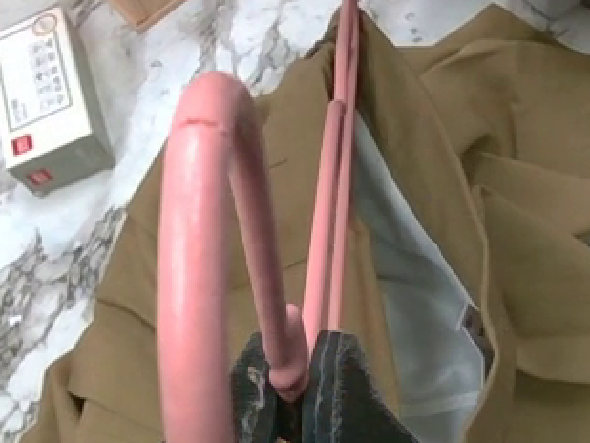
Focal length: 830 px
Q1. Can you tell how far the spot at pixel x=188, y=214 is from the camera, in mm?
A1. Approximately 70mm.

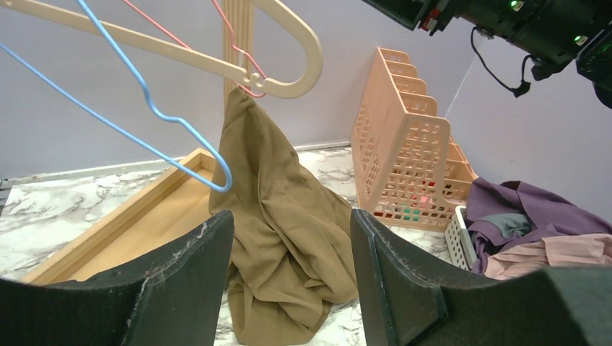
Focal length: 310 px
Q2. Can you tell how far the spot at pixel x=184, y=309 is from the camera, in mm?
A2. Approximately 85mm.

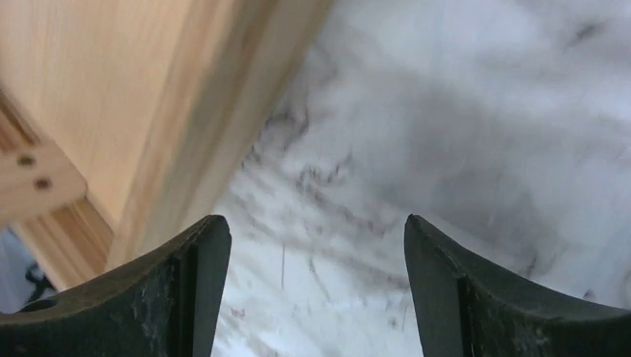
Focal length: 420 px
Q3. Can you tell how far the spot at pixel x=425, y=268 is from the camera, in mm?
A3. Approximately 118mm.

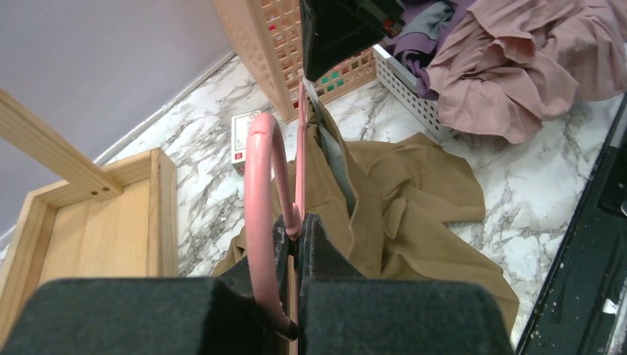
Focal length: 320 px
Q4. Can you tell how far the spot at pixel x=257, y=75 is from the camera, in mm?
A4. Approximately 627mm.

